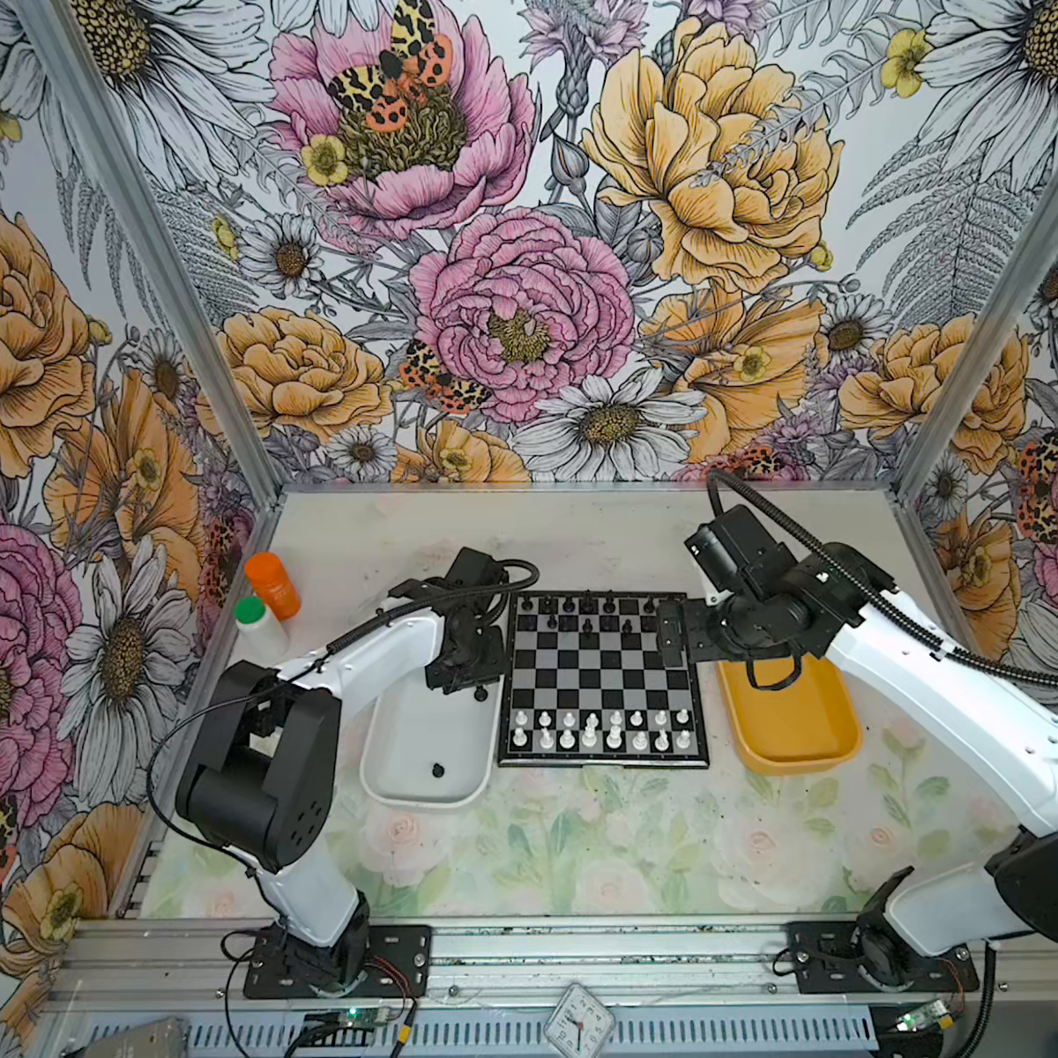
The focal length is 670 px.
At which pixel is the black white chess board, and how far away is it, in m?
(587, 678), 0.972 m
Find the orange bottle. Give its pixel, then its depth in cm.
(271, 579), 100.2 cm
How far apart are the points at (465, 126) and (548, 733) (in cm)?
78.5
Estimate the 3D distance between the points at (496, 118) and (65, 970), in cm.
112.3
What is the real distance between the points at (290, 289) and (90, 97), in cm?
29.5
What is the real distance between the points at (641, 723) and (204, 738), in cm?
57.8
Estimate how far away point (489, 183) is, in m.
0.888
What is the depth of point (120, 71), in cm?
78.6
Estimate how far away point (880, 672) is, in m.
0.499
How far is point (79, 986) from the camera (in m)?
0.739
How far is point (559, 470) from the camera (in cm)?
127.4
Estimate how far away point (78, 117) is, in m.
0.788
